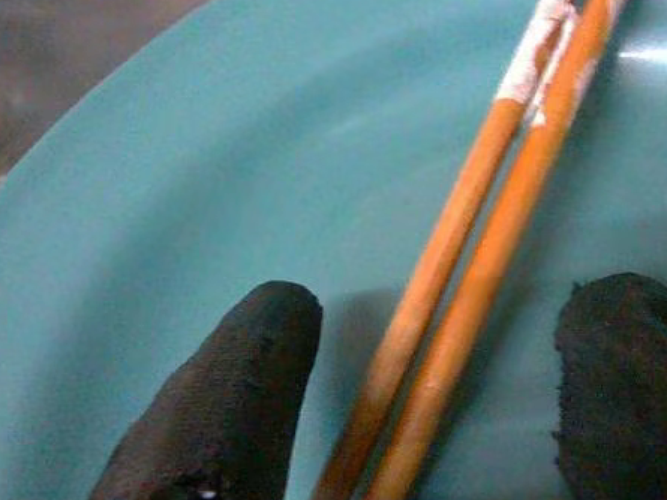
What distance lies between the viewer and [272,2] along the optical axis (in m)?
0.135

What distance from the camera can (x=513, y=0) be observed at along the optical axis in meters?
0.114

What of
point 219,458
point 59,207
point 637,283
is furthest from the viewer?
point 59,207

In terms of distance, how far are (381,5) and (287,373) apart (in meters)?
0.084

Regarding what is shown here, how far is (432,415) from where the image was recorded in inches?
3.55

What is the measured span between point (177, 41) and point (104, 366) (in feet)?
0.237

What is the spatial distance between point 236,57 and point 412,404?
0.086 metres

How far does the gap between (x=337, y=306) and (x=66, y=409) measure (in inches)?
2.10

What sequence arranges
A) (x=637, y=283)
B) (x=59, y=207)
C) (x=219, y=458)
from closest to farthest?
(x=219, y=458), (x=637, y=283), (x=59, y=207)

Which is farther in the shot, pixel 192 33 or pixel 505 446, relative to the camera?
pixel 192 33

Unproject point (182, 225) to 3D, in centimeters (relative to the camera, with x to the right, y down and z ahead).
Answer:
(-3.2, -0.5, 13.0)

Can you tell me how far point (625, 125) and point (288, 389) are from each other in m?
0.077

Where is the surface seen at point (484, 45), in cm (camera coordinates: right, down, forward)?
(3.1, -4.1, 11.9)

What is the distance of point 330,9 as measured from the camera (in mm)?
131

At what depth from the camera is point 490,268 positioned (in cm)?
9.1

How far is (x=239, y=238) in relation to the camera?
0.130 meters

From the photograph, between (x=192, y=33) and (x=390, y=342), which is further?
(x=192, y=33)

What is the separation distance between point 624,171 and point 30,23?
40.8 centimetres

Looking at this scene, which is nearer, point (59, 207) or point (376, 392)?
point (376, 392)

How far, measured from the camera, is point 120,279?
0.413 feet

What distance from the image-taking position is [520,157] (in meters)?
0.097

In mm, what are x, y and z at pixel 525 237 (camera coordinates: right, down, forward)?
(34, -2, 104)

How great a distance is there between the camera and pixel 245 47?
0.134m
